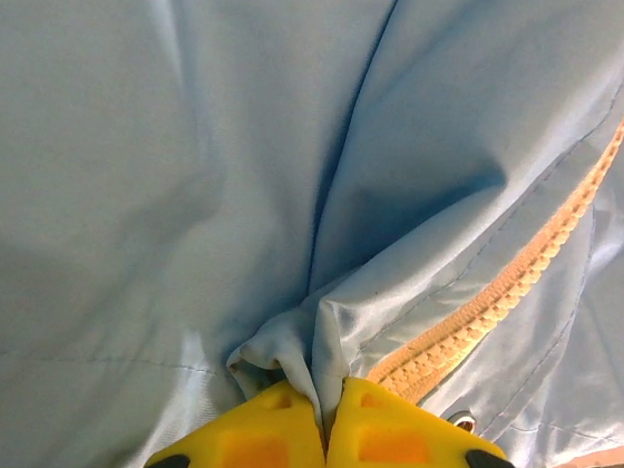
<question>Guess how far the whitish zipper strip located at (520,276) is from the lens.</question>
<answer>~4.8 inches</answer>
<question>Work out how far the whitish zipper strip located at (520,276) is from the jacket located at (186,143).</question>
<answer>~3.7 inches</answer>
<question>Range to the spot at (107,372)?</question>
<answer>~3.3 inches</answer>
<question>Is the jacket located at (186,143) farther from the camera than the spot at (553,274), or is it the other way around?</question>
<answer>the spot at (553,274)</answer>
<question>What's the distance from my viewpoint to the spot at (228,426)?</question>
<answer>~2.8 inches</answer>
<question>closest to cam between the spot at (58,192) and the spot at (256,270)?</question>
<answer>the spot at (58,192)</answer>
